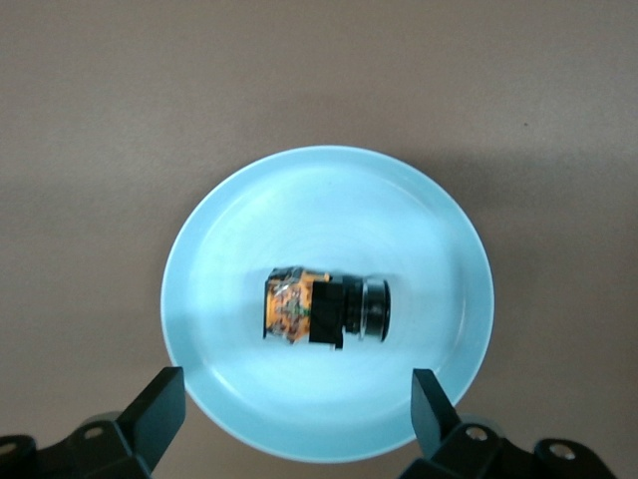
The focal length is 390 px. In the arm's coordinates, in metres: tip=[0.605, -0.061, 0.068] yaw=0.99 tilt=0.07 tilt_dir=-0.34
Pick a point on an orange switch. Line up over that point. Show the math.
Orange switch: at (324, 310)
Where the gripper would land: (301, 347)
Error right in the image ~ 0.013 m
Error up in the image ~ 0.020 m
Image right, in the arm's axes = (cos(yaw), sin(yaw)) = (cos(0.99), sin(0.99)) = (0.549, 0.836)
Image up, in the arm's axes = (-sin(yaw), cos(yaw)) = (-0.836, 0.549)
Move = error right * image right + error up * image up = 0.013 * (0.549, 0.836) + 0.020 * (-0.836, 0.549) = (-0.010, 0.022) m
New position = tip + move = (0.605, -0.061) + (-0.010, 0.022) = (0.595, -0.039) m
Length of the move = sqrt((-0.010)**2 + 0.022**2) = 0.024 m
Lined up before moving (within 0.02 m)? 0.024 >= 0.02, so no
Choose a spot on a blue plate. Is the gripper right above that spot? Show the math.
Blue plate: at (399, 210)
Where the gripper would land: (301, 347)
Error right in the image ~ 0.057 m
Error up in the image ~ 0.071 m
Image right, in the arm's axes = (cos(yaw), sin(yaw)) = (cos(0.99), sin(0.99)) = (0.549, 0.836)
Image up, in the arm's axes = (-sin(yaw), cos(yaw)) = (-0.836, 0.549)
Move = error right * image right + error up * image up = 0.057 * (0.549, 0.836) + 0.071 * (-0.836, 0.549) = (-0.028, 0.087) m
New position = tip + move = (0.605, -0.061) + (-0.028, 0.087) = (0.577, 0.026) m
Length of the move = sqrt((-0.028)**2 + 0.087**2) = 0.091 m
Lined up (within 0.02 m)? 0.091 >= 0.02, so no
